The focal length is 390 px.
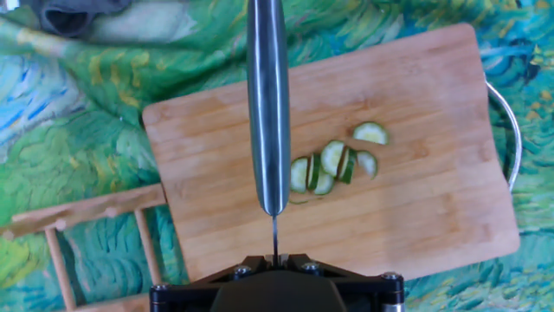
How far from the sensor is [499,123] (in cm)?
40.4

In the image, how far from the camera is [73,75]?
1.240 ft

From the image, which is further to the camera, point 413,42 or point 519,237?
point 519,237

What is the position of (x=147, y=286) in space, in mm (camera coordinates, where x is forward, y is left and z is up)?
(417, 140, -133)

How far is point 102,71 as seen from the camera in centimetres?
37.1

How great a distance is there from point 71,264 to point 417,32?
43.2 centimetres

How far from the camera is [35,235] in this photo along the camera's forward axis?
1.356 ft

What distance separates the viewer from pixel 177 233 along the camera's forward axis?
1.310 feet

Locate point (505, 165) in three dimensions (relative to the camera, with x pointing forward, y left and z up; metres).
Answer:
(0.407, -0.234, -0.004)

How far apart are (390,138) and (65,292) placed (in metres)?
0.373

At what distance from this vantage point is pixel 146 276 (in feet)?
1.365

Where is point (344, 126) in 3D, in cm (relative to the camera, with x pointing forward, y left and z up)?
(39.1, -6.5, 3.4)

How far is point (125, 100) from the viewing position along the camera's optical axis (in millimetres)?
391

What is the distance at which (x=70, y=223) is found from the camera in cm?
40.0

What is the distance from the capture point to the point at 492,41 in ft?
1.298

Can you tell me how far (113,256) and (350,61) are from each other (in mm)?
316

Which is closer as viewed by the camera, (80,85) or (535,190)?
(80,85)

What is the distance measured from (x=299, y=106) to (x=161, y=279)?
23.2cm

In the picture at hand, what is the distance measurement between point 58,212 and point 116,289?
0.103 meters

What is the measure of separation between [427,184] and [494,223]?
0.261 feet
